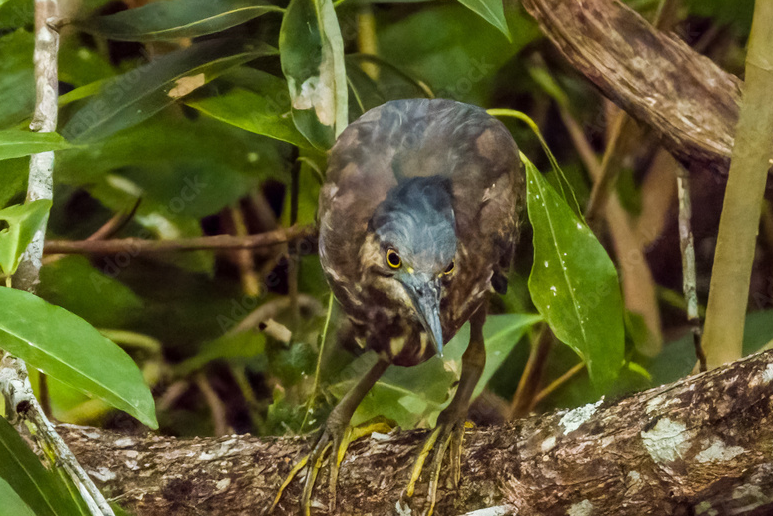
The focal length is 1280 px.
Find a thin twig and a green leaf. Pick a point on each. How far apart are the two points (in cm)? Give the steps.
Thin twig: pixel (689, 264), depth ≈ 71.8 cm
Green leaf: pixel (573, 281), depth ≈ 74.5 cm
Offset in the image plane ≈ 6.1 cm
Depth offset = 74.5 − 71.8 = 2.7 cm
Total distance = √(offset in the image plane² + depth offset²) = √(6.1² + 2.7²) = 6.7 cm
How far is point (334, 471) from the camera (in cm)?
68.9
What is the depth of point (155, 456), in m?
0.712
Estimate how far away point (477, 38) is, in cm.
87.2
